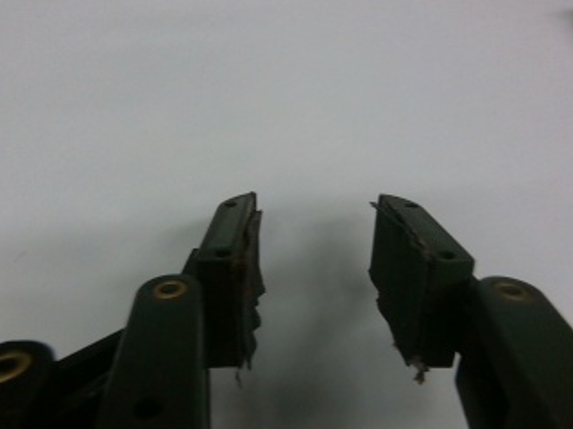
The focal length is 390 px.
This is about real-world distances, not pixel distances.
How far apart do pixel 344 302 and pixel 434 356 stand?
0.062m

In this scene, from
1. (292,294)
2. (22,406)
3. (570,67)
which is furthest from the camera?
(570,67)

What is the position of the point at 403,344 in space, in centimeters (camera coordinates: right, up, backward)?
(2.6, -2.9, -8.6)

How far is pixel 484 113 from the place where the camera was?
184 millimetres

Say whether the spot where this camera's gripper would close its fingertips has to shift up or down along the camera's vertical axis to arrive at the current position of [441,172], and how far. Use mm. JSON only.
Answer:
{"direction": "up", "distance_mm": 26}

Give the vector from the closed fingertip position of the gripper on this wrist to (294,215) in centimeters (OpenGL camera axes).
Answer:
(-0.5, 0.7, -4.3)

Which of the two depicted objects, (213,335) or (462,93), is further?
(462,93)

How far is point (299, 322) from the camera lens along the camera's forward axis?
0.138 metres

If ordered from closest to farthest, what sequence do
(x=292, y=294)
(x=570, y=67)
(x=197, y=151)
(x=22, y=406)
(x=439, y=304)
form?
(x=22, y=406) → (x=439, y=304) → (x=292, y=294) → (x=197, y=151) → (x=570, y=67)

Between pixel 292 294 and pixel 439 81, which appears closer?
pixel 292 294

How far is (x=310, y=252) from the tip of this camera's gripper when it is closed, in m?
0.037

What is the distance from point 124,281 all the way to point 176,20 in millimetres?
145

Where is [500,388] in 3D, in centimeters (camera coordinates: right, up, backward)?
(3.4, -2.7, -6.1)

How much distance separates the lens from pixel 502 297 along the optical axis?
0.070 meters

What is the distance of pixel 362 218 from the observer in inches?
6.18

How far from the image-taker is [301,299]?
5.60 inches

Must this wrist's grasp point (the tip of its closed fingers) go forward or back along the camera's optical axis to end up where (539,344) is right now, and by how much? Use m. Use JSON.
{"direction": "back", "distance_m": 0.055}

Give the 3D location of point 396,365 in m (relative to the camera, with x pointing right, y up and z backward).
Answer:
(0.038, -0.052, -0.133)

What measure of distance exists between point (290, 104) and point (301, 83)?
0.049 feet

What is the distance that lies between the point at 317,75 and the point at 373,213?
0.078 m

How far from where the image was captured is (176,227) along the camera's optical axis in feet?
0.499

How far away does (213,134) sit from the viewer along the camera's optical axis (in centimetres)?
17.3

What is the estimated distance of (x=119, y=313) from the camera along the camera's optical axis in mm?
138

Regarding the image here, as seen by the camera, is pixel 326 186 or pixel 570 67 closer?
pixel 326 186

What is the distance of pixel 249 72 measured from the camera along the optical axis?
0.628 feet

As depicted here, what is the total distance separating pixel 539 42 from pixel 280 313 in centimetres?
20.0

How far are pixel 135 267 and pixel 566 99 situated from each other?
212 mm
